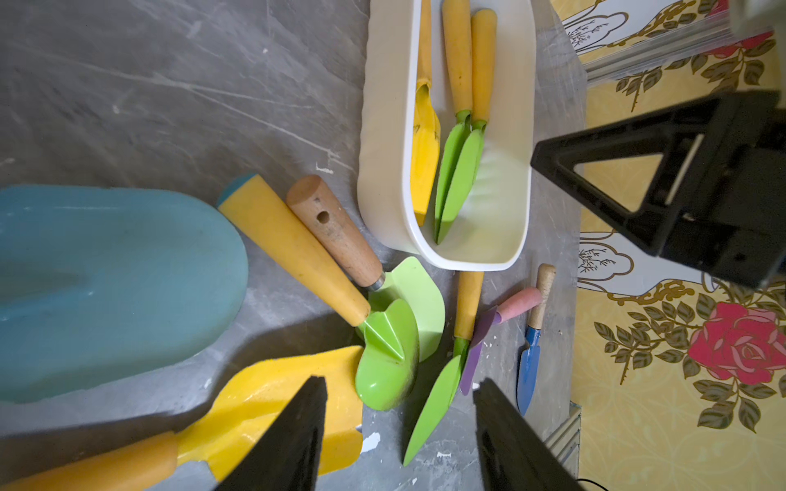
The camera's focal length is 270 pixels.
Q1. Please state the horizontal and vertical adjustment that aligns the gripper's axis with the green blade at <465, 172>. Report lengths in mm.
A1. The alignment correction needed for the green blade at <465, 172> in the gripper's frame is 62 mm to the right and 28 mm up.

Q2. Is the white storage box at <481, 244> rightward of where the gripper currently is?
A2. Yes.

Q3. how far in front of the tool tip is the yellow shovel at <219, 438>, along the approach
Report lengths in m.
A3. 0.018 m.

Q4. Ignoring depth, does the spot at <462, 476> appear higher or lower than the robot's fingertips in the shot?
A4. In the shot, the spot at <462, 476> appears lower than the robot's fingertips.

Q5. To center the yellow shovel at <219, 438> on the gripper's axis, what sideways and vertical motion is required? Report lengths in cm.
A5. To line the gripper up with the yellow shovel at <219, 438> in its own frame, it should move 8.8 cm to the left and 5.9 cm down.

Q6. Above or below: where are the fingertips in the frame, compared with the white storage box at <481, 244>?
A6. The fingertips appear below the white storage box at <481, 244> in the frame.

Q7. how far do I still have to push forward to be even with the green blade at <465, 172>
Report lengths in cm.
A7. 17.3 cm more.

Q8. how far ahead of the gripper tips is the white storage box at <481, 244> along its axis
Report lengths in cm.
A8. 16.9 cm forward.

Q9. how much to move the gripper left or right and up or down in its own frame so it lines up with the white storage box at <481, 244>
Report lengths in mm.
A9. Shift 84 mm to the right and 35 mm down.

